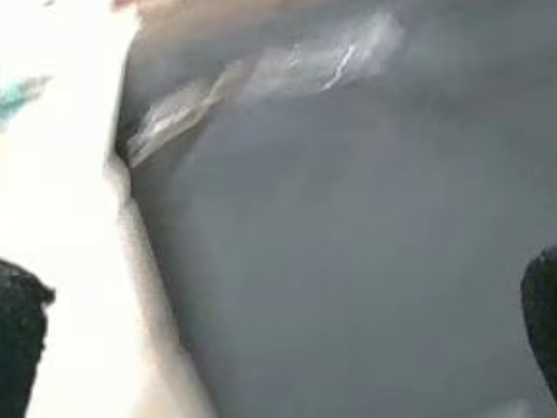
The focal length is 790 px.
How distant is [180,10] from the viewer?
3.360 ft

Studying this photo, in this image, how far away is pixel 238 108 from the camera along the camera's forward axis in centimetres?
42.2

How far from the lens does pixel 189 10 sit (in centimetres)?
99.8

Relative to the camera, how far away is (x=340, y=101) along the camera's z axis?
1.310 ft

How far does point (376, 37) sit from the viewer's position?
18.78 inches

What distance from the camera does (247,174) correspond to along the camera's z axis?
34.3cm
